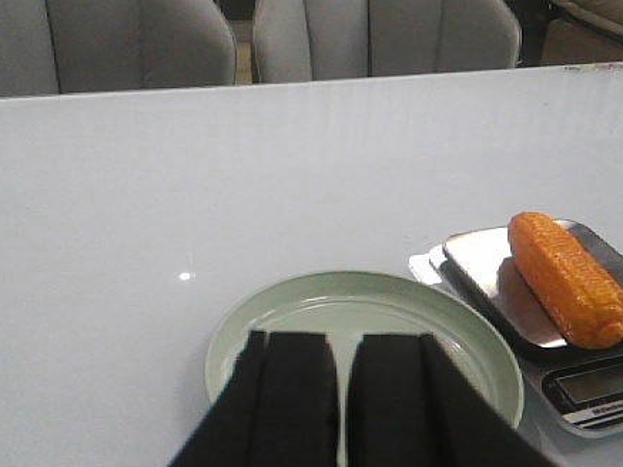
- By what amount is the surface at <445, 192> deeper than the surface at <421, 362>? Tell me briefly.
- Close to 58.7cm.
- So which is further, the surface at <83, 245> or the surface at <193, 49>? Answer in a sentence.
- The surface at <193, 49> is the farther one.
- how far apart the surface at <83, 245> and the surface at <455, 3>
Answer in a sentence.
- They're about 86.7cm apart.
